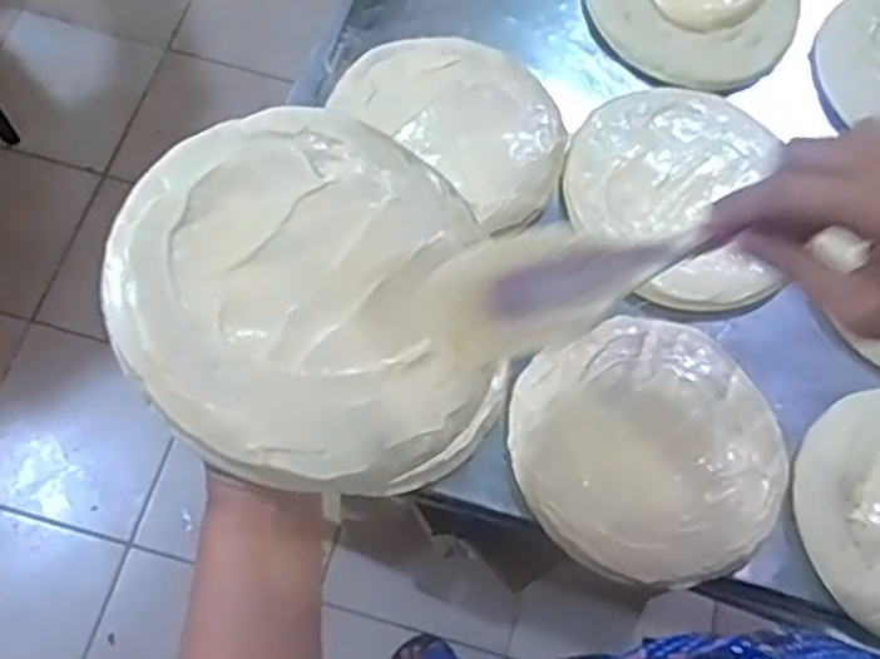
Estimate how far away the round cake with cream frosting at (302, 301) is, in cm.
43.2
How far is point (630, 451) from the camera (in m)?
0.635
